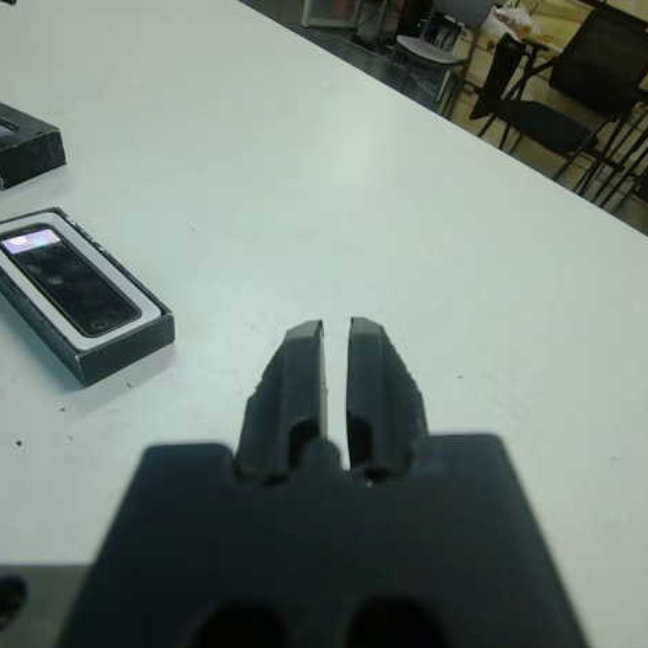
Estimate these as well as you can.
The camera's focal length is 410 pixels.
Ignore everything else; how wide is the box?
5.0 cm
